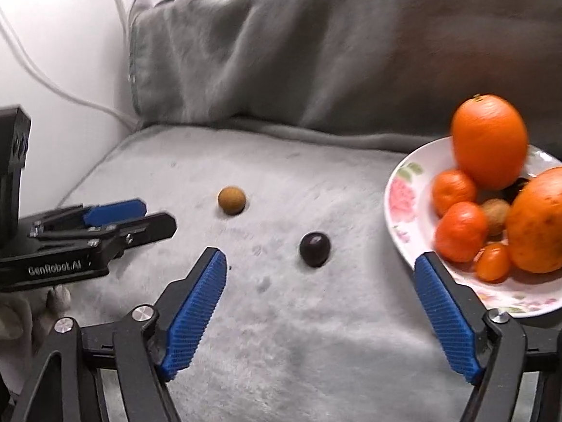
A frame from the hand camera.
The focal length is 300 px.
Who is nearer to the camera, the dark round fruit near (314, 246) or the flowered white plate near (526, 294)?
Options: the dark round fruit | the flowered white plate
=> the flowered white plate
Before I do anything, I need to know how wide the dark round fruit near (314, 246) is. Round it.
=> 2 cm.
